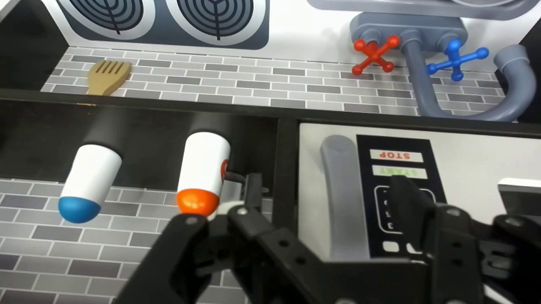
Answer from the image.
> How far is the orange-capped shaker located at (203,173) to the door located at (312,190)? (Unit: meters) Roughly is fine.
approximately 0.07 m
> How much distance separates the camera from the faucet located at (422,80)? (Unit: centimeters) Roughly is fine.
approximately 31 cm
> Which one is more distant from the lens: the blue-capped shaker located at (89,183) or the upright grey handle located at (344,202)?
the blue-capped shaker
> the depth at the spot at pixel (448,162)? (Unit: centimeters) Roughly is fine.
approximately 19 cm
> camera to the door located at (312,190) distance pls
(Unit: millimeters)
approximately 180 mm
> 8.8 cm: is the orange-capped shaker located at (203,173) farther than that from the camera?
yep
